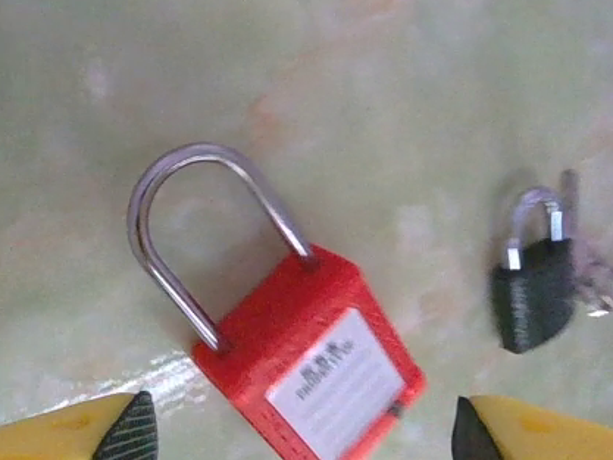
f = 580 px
If the photo were rotated a quarter turn clockwise, would the curved silver metal shackle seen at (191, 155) end up nearer the bottom or top?
a: bottom
b: top
Answer: b
If you stuck a marker halfway between the small black padlock seen at (535, 284) and the curved silver metal shackle, which side of the marker would the curved silver metal shackle be on, left or right?
a: left
b: right
Answer: a
Printed on a clear overhead transparency and flipped over, which side of the small black padlock seen at (535, 284) would the red padlock seen at (309, 360) show up on, right or left?
a: left
b: right
Answer: b
Which fits the blank to make this false, closer to or farther from: 'the small black padlock seen at (535, 284) is ___ the camera than the curved silver metal shackle'?
a: farther from
b: closer to
Answer: b
To get the small black padlock seen at (535, 284) sharp after focusing on the curved silver metal shackle, would the focus have to move farther out?
a: yes
b: no
Answer: a
In pixel coordinates with the origin at the top-left and y increasing downward, which has the smaller y value: the red padlock seen at (309, 360) or the curved silver metal shackle?
a: the red padlock
b: the curved silver metal shackle
Answer: b
